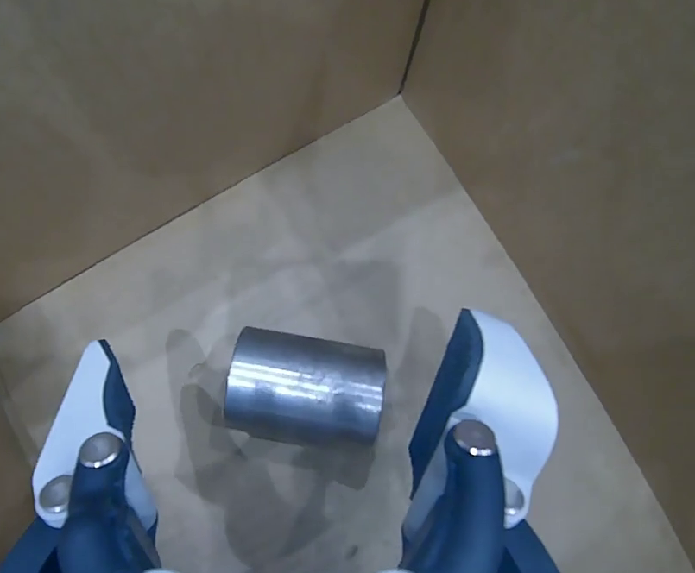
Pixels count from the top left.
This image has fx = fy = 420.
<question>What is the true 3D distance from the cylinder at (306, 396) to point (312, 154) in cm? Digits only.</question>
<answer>11.9</answer>
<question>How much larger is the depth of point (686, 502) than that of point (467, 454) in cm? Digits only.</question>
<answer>9.3</answer>
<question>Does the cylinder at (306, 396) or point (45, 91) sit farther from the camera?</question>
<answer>cylinder at (306, 396)</answer>
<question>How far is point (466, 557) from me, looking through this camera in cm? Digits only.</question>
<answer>6.2</answer>
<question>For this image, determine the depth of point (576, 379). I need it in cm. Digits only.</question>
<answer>19.1</answer>
